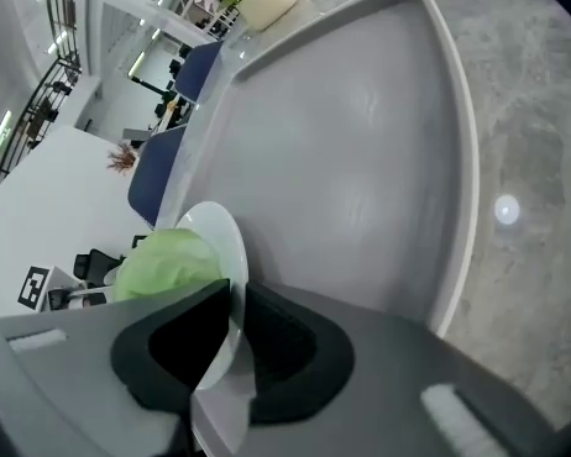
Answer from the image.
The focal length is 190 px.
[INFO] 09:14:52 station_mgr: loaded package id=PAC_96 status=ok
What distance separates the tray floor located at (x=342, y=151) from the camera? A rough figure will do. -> 4 inches.
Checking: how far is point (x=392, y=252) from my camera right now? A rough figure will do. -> 4 inches.
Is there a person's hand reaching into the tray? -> No, there's no hand in the tray.
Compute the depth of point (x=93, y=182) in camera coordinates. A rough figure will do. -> 67 inches.
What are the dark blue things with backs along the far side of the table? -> Chairs
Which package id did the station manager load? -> PAC_96
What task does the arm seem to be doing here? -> Handling something at the white plate
